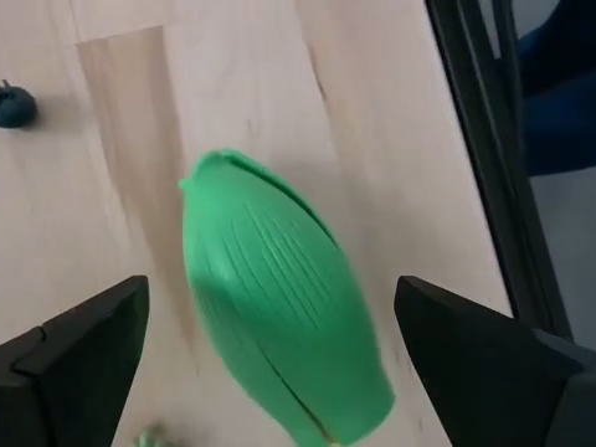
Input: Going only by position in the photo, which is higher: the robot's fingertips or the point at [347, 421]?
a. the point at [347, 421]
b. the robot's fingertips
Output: b
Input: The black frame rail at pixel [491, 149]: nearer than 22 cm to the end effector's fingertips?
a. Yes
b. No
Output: a
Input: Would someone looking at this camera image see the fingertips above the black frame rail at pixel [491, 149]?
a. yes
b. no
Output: b
